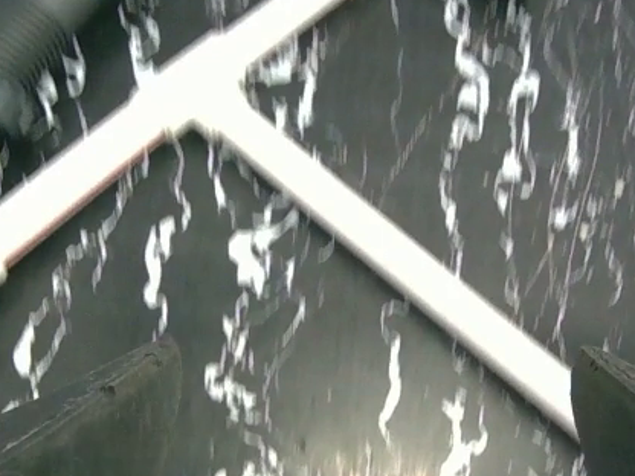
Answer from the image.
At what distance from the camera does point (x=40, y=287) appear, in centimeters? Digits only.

37.8

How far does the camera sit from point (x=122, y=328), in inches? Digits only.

14.6

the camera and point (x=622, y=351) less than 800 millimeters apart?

Yes

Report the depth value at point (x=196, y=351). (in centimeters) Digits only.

36.9

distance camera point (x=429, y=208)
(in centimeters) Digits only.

42.5

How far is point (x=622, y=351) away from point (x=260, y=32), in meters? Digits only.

0.309

